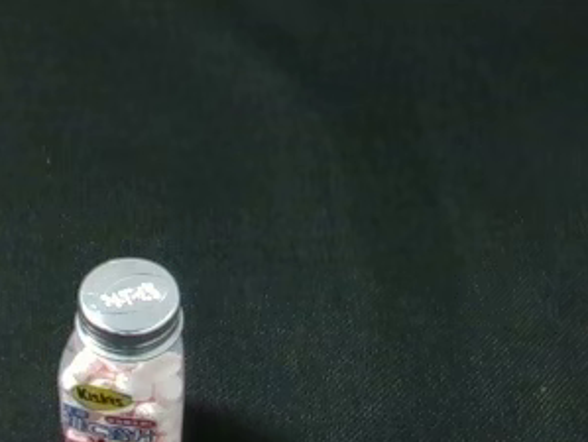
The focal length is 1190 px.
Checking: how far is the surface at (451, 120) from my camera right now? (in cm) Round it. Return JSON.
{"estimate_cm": 58}
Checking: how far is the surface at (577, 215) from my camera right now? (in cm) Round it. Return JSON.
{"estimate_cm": 54}
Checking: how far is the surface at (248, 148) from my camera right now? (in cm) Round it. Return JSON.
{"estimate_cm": 54}
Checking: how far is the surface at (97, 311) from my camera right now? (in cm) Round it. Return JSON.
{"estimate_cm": 37}
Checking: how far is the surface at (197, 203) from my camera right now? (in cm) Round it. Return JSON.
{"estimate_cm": 52}
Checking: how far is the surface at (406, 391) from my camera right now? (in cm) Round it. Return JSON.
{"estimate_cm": 46}
